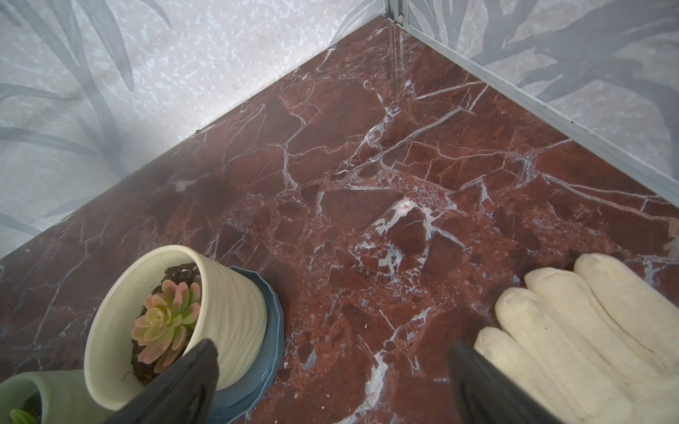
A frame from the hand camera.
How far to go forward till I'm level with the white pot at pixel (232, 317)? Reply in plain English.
The approach-axis offset between the TCP and the white pot at pixel (232, 317) is 7.0 cm.
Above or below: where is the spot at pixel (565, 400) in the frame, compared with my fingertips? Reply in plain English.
In the frame, the spot at pixel (565, 400) is below the fingertips.
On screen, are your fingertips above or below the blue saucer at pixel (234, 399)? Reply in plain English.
The fingertips appear above the blue saucer at pixel (234, 399) in the image.
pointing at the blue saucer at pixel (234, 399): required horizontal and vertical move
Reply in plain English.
In its own frame, the gripper should go toward the blue saucer by 9.1 cm to the left and 15.5 cm down.
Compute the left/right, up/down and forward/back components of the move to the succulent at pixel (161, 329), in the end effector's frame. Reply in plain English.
The TCP reaches the succulent at pixel (161, 329) after a tool-frame translation of 12.5 cm to the left, 6.0 cm down and 5.7 cm forward.
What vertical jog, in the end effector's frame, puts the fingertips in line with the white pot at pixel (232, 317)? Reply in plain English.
The TCP, moving up or down in the tool frame to center on the white pot at pixel (232, 317), needs to go 6.3 cm down.
